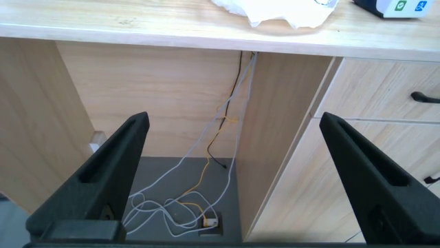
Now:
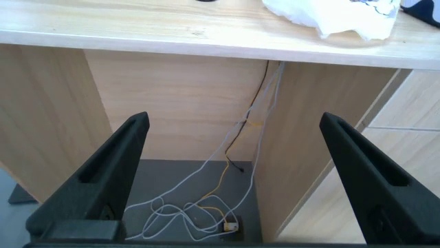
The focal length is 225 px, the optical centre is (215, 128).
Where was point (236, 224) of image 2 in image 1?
[215, 220]
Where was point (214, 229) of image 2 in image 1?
[193, 224]
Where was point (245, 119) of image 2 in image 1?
[224, 115]
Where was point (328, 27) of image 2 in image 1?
[254, 16]
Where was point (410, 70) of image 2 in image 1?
[341, 58]
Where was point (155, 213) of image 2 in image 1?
[135, 209]
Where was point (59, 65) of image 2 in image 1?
[28, 60]
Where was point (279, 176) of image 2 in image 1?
[253, 171]
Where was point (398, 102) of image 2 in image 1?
[337, 91]
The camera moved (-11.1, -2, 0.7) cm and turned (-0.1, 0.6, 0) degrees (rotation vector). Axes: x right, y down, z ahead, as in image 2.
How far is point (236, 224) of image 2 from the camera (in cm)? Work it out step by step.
Same point in image 1: (215, 220)
Lens distortion: small
Without the rotation = (215, 220) rotated by (0.1, -0.6, 0) degrees = (213, 220)
Parallax in x = 213 - 236 = -23 px
Pixels from centre = 213 - 215 = -2 px
Depth = (focal length * move right - pixels from centre * move ahead) / parallax = (225 * (-11.1) - (-2) * 0.7) / (-23) = (-2497.5 - (-1.4)) / (-23) = -2496.1 / (-23) = 108.5 cm
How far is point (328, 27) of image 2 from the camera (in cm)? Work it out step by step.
Same point in image 1: (254, 16)
Lens distortion: small
Without the rotation = (254, 16) rotated by (0.1, -0.6, 0) degrees = (252, 16)
Parallax in x = 252 - 328 = -76 px
Pixels from centre = 252 - 215 = 37 px
Depth = (focal length * move right - pixels from centre * move ahead) / parallax = (225 * (-11.1) - 37 * 0.7) / (-76) = (-2497.5 - 25.9) / (-76) = -2523.4 / (-76) = 33.2 cm
